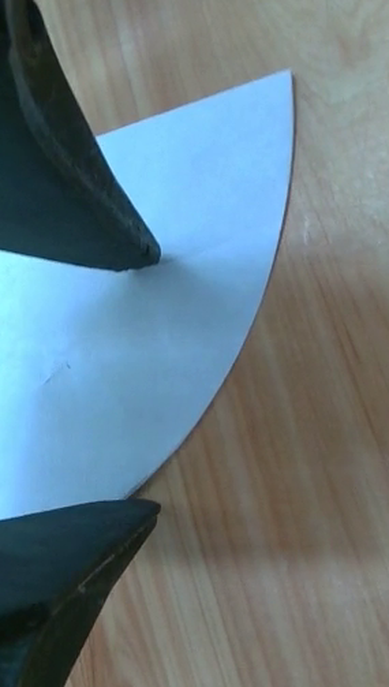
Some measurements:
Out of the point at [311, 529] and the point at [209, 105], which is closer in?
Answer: The point at [311, 529].
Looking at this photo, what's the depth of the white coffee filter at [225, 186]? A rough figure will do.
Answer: 15 centimetres.
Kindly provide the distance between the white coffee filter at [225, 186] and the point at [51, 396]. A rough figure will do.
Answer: 7 centimetres.
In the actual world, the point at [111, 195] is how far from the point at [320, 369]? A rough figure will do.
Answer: 6 centimetres.
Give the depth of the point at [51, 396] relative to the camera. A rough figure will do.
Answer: 16 centimetres.
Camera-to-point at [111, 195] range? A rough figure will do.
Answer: 11 centimetres.
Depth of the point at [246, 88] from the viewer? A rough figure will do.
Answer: 15 centimetres.
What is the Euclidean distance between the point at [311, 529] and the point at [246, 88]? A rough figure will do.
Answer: 11 centimetres.
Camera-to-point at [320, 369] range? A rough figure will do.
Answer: 13 centimetres.
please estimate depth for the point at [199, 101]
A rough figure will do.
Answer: 15 centimetres.
